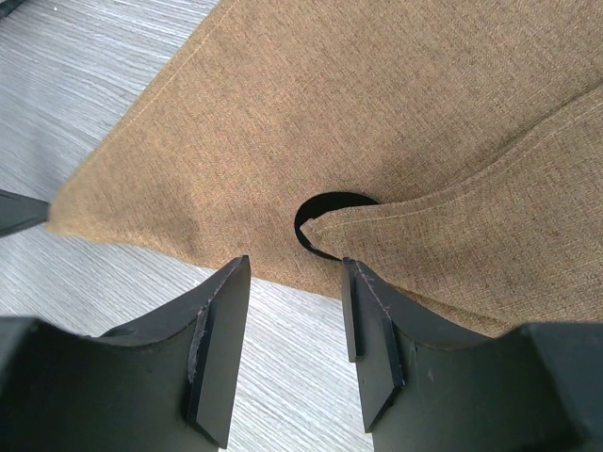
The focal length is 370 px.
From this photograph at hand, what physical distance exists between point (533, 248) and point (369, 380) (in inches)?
4.61

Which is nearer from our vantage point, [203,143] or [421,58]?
[421,58]

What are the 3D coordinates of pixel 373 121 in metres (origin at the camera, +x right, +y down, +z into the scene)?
(0.039, -0.057, 0.202)

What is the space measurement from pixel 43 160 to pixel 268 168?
23.1cm

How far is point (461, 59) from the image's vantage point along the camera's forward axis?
7.18 inches

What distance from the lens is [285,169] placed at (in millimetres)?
226

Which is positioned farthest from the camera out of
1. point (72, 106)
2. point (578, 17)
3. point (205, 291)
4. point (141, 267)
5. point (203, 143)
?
point (72, 106)

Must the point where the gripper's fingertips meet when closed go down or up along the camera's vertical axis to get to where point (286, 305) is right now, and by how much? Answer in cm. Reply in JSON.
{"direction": "down", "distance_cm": 3.2}

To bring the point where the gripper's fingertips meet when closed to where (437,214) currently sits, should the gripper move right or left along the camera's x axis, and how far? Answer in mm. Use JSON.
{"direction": "right", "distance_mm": 67}

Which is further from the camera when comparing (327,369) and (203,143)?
(203,143)

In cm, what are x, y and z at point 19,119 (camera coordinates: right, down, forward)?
(-26.3, -9.9, 33.8)

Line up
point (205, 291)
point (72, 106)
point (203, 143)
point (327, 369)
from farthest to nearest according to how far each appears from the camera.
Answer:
point (72, 106)
point (203, 143)
point (327, 369)
point (205, 291)

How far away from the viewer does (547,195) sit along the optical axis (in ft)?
0.56

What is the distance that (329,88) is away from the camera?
212 mm

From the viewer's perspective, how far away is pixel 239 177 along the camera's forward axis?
24.0cm

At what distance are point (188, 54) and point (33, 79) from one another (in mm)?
179

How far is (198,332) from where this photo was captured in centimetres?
8.1

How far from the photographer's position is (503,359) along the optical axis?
0.04m

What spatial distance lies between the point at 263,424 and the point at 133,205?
0.580 ft

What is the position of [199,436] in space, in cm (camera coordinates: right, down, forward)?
(-2.4, 5.0, 8.6)

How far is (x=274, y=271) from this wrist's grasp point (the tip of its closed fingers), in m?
0.07

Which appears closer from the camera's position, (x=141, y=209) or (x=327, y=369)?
(x=327, y=369)

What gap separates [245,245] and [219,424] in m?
0.14

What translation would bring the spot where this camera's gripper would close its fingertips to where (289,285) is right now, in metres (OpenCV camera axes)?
(-0.005, 0.018, 0.073)

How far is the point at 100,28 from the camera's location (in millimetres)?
289

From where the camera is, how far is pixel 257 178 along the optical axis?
235 millimetres

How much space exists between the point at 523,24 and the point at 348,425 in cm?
23.2
